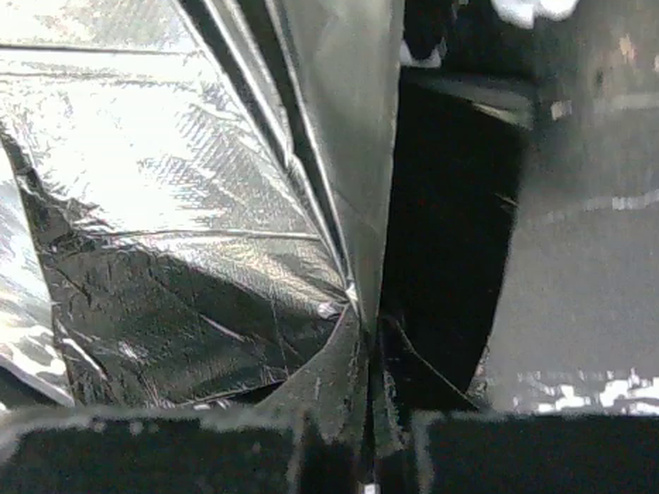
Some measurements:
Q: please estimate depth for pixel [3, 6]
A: Close to 12 centimeters.
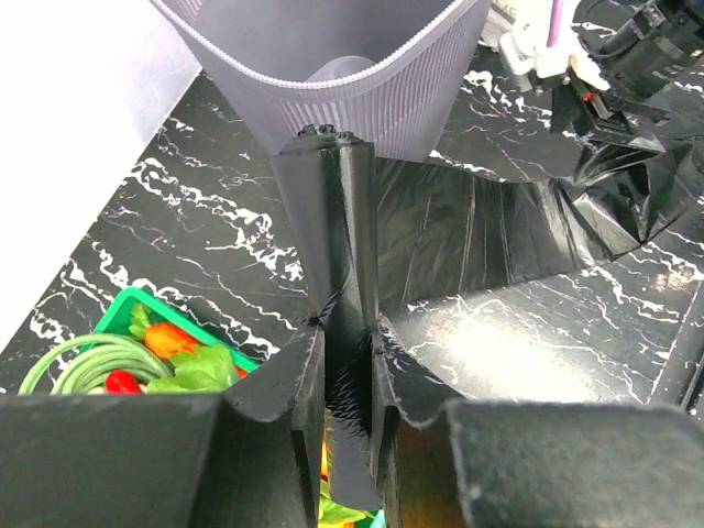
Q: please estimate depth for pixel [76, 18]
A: Close to 42 centimeters.
